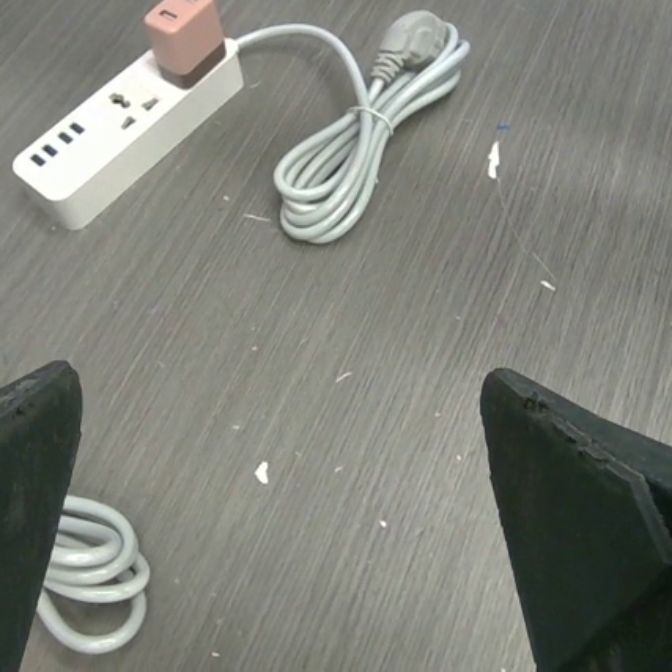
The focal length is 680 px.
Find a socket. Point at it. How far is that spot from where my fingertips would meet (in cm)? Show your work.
Where the fingertips would meet: pixel (279, 380), depth ≈ 14.9 cm
Socket: pixel (93, 153), depth ≈ 40.3 cm
Ahead = object depth − fingertip depth = 40.3 − 14.9 = 25.4 cm
Right of the fingertips ≈ -11.4 cm
Down from the fingertips ≈ -10.4 cm
Straight-line distance = √(ahead² + right² + down²) = √(25.4² + (-11.4)² + (-10.4)²) = 29.7 cm
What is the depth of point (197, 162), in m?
0.432
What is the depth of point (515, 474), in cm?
12.7
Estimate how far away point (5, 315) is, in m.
0.391
